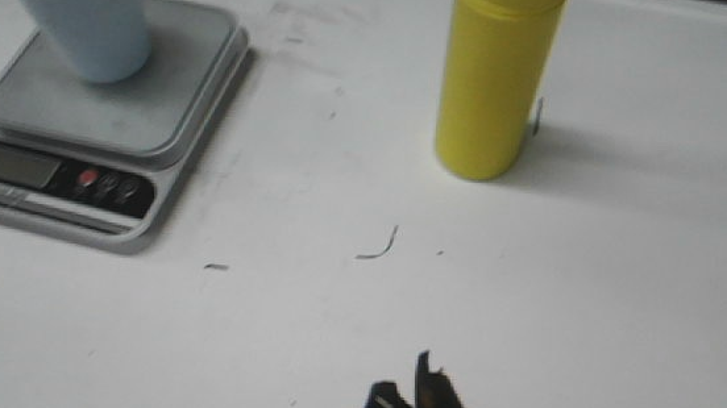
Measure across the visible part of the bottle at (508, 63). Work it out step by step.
Real span ~ 5.9 cm
Endpoints: (446, 55), (543, 68)
Apparent span = sqrt((543 - 446)**2 + (68 - 55)**2) = 98 px
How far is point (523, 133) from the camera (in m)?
0.46
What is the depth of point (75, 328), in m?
0.40
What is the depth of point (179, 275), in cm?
42.2
